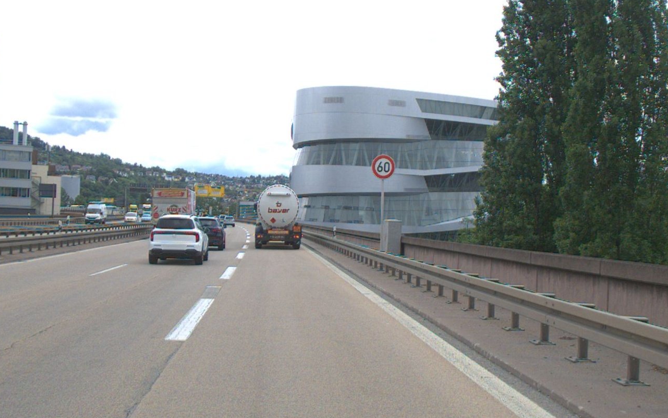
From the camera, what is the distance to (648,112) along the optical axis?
36511mm

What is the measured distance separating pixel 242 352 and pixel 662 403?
4785 millimetres

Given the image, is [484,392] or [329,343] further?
[329,343]

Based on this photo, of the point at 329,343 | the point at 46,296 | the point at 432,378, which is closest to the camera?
the point at 432,378

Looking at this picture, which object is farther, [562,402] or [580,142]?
[580,142]

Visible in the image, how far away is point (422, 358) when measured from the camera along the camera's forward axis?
9.90 m

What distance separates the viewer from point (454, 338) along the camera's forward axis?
11592 millimetres

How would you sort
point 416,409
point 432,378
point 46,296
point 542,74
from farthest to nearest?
point 542,74 > point 46,296 > point 432,378 > point 416,409

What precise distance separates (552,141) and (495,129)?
13.3ft

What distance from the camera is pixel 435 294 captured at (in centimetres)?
1815

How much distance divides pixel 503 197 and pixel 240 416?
4362 cm

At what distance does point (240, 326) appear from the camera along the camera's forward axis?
41.1ft

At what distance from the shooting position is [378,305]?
16259 mm

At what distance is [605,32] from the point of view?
125ft

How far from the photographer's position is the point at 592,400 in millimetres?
7323

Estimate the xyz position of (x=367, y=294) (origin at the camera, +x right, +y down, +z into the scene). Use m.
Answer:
(0.75, 1.82, 18.92)

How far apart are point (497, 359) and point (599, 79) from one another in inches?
1177

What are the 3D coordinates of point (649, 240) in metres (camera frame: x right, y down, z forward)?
(13.28, 1.29, 36.16)

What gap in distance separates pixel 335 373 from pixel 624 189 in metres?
30.4

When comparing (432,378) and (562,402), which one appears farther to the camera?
(432,378)

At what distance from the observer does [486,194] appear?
159 feet

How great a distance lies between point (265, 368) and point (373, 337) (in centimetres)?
291

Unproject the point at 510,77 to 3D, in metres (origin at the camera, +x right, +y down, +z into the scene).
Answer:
(9.91, -7.03, 47.92)
